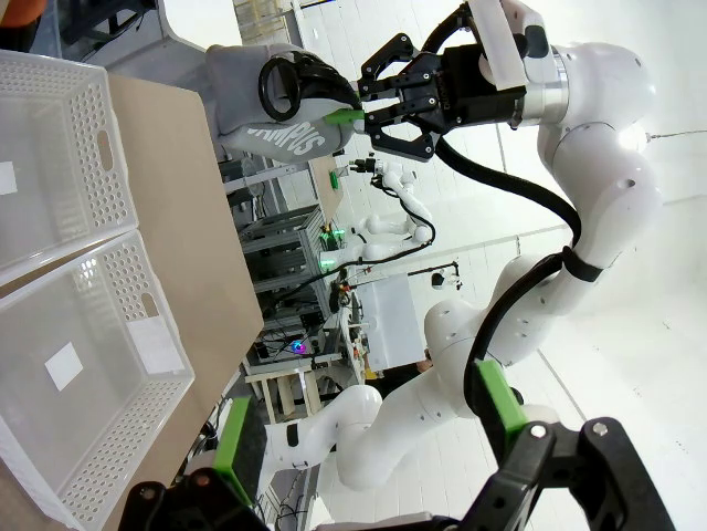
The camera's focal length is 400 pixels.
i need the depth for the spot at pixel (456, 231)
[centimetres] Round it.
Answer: 406
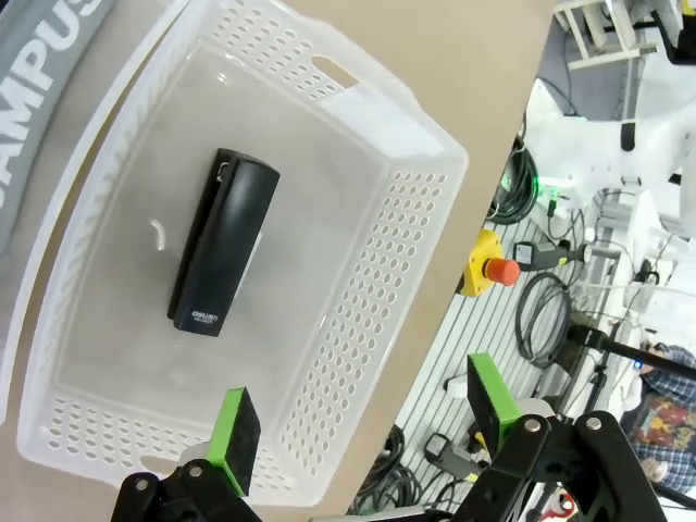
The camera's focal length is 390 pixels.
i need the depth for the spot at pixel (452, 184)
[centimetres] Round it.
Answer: 29
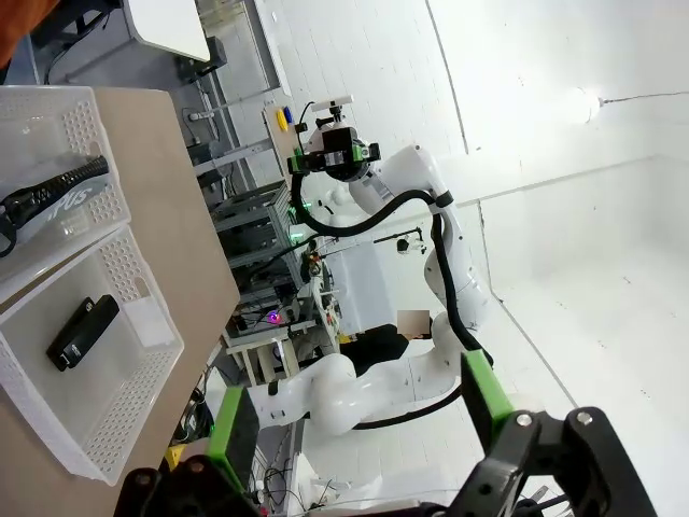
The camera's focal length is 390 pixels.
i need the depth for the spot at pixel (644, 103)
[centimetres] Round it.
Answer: 353
